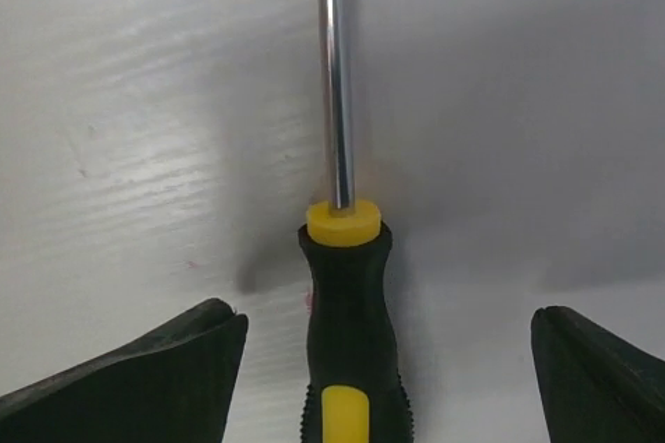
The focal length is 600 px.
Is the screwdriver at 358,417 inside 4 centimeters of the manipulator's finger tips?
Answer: yes
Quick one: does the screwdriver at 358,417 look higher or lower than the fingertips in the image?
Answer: lower
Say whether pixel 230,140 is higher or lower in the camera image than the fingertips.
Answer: higher
